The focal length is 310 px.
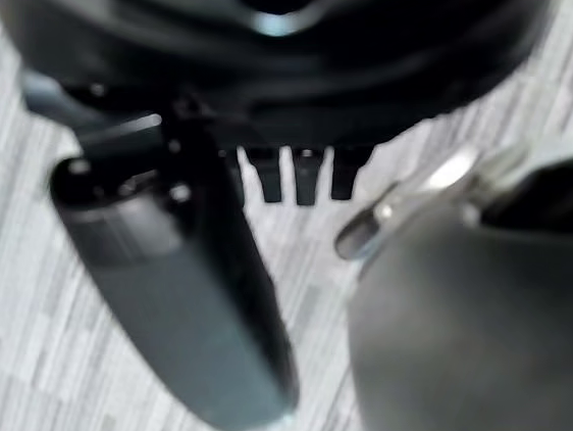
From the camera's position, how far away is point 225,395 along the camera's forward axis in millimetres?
88

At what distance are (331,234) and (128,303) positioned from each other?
1.729 feet

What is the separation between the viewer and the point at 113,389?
2.185 feet

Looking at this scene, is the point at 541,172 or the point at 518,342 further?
the point at 541,172

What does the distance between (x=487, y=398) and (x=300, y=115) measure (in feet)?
0.364

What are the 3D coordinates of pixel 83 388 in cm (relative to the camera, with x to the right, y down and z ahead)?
(-43.5, 37.1, 67.7)

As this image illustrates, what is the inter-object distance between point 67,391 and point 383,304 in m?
0.808

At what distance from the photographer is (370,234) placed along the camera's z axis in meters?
0.541

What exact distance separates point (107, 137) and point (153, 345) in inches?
1.79

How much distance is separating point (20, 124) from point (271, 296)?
77.0 cm

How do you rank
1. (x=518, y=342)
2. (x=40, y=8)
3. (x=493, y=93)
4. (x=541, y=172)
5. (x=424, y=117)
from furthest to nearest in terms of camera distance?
(x=493, y=93), (x=541, y=172), (x=518, y=342), (x=424, y=117), (x=40, y=8)

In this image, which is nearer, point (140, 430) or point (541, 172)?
point (541, 172)

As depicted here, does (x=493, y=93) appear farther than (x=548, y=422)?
Yes

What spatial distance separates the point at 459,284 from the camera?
13.4cm

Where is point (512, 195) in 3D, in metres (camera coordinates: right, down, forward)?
(0.122, -0.011, 0.163)

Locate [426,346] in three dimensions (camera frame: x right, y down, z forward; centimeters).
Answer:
(6.1, 5.7, 13.1)

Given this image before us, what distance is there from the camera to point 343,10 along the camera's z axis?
4.4 cm

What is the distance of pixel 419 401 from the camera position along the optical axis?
0.124 m

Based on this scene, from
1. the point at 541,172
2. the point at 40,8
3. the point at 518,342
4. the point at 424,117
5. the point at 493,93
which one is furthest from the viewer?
the point at 493,93

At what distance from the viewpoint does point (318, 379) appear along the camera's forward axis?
61.1 centimetres

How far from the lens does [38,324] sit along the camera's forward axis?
2.219 ft

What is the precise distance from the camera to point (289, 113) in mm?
61

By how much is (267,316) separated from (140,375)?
0.712 m
